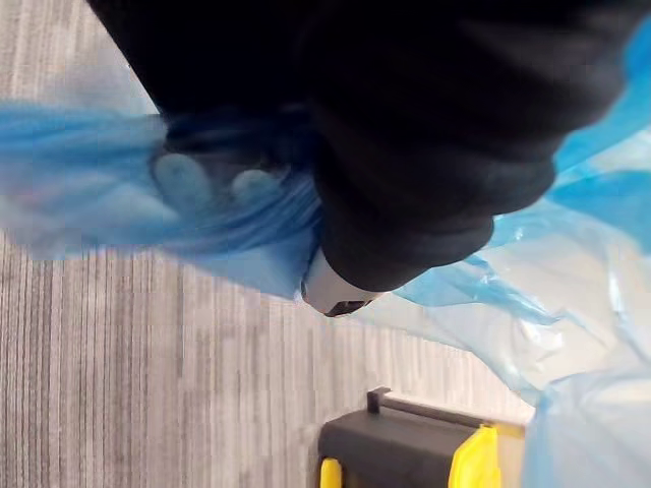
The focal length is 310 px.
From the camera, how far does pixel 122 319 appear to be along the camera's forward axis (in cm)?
54.8

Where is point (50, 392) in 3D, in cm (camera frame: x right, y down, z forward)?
(-43.8, 21.7, 47.3)

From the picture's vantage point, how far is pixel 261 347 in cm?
78.1

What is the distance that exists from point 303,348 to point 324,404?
0.216m

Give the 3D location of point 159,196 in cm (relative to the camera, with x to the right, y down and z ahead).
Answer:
(-7.1, -2.3, 12.6)

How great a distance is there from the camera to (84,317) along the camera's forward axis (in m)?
0.509

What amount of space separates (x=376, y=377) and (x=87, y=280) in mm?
1003

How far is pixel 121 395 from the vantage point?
0.543m

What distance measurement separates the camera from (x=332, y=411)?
0.985 meters

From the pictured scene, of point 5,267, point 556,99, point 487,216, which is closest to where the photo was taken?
point 556,99

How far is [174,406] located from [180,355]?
9.8 cm

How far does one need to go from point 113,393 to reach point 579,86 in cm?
69.7

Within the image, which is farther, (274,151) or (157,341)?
(157,341)

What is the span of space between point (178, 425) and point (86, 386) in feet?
0.627

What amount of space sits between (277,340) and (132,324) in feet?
1.158

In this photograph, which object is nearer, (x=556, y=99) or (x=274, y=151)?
(x=556, y=99)

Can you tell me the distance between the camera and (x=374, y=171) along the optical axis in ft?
0.186

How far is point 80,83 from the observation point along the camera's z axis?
500 mm

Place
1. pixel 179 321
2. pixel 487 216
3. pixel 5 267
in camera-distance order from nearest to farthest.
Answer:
pixel 487 216 → pixel 5 267 → pixel 179 321

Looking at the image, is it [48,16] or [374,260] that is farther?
[48,16]

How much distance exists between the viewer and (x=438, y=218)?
0.204ft

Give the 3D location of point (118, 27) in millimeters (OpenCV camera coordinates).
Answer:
(-46, -48, 65)

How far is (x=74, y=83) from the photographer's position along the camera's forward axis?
49.6 centimetres
